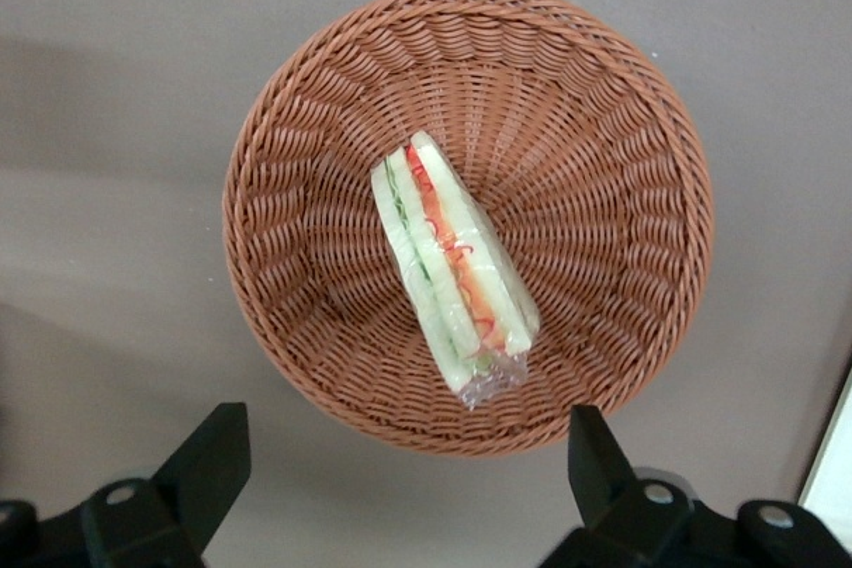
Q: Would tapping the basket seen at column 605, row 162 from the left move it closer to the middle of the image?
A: no
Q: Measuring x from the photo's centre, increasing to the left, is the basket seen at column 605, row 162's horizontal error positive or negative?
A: negative
